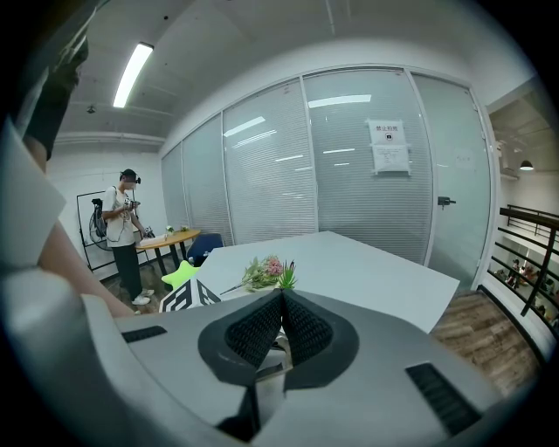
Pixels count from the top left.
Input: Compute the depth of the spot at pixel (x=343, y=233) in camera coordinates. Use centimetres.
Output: 112.9 centimetres
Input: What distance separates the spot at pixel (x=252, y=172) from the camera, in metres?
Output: 1.362 metres
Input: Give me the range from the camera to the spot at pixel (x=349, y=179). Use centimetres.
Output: 101.5 centimetres
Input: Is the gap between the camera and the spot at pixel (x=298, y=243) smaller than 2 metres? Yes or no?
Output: yes
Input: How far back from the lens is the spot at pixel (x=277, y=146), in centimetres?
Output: 119.4 centimetres
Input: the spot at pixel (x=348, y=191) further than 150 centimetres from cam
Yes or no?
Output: no
